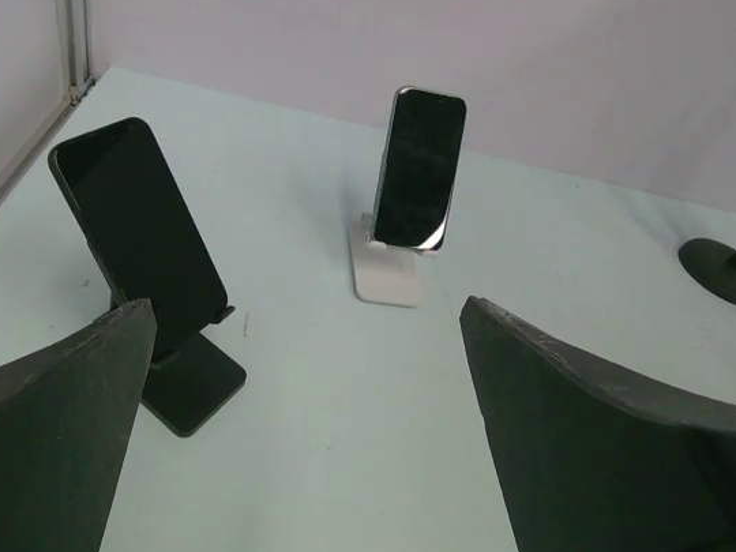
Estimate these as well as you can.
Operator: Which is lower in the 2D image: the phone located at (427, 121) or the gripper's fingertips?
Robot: the gripper's fingertips
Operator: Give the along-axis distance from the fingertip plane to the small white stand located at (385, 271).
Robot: around 9.2 inches
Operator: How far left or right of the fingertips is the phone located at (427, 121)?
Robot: right: 4.3 inches
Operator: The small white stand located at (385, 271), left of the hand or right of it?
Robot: right
